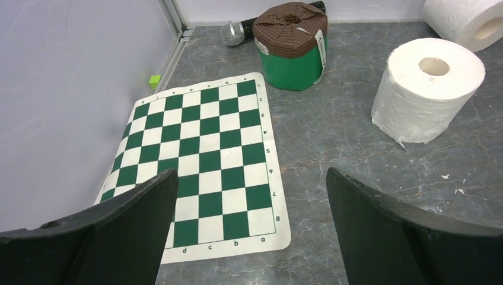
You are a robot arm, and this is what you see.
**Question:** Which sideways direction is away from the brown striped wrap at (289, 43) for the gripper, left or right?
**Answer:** Left.

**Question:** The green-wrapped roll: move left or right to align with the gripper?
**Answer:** Left.

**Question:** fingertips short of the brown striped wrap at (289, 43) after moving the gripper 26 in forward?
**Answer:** No.

